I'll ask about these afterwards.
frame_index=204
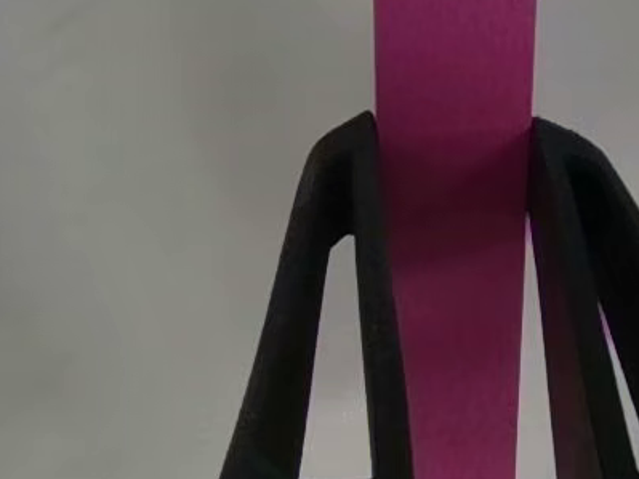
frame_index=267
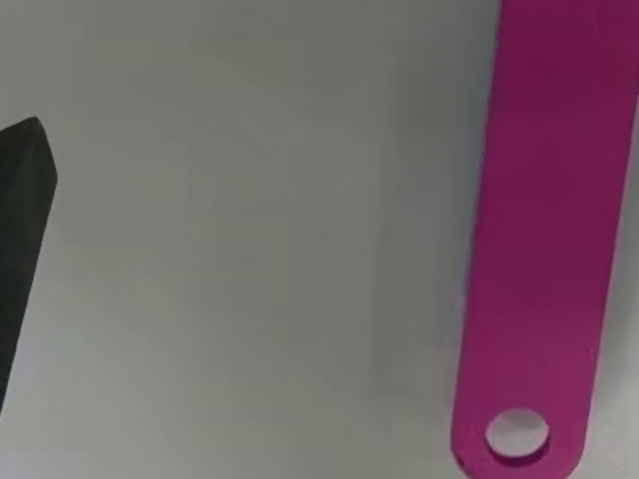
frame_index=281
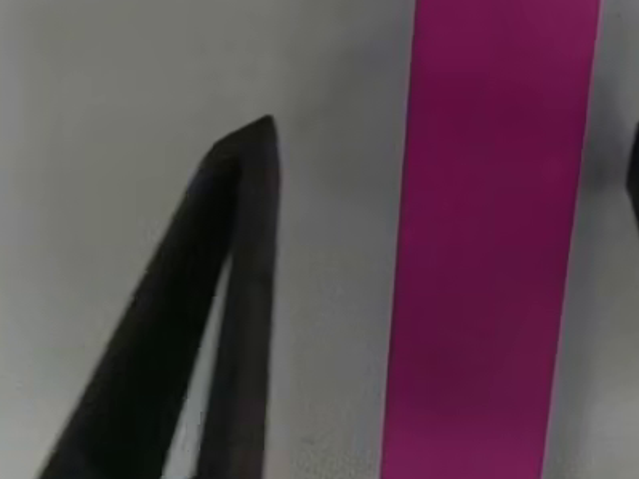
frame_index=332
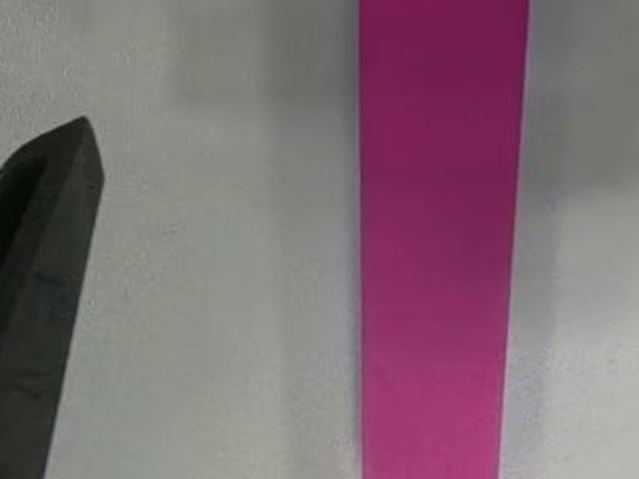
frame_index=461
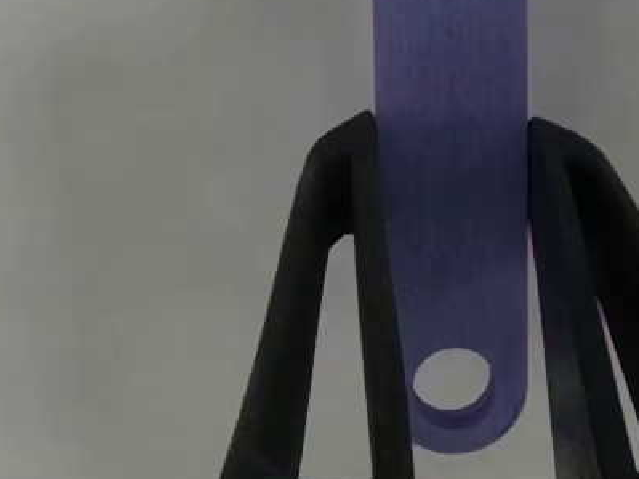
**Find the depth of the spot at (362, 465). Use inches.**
Depth: 6.1 in.

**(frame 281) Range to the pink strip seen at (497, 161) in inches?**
About 4.2 in.

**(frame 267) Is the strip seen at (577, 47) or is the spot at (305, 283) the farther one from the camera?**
The spot at (305, 283) is the farther one.

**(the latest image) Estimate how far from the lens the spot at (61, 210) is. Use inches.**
It's 6.0 in away.

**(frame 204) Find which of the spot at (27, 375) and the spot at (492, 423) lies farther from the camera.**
Looks like the spot at (27, 375).

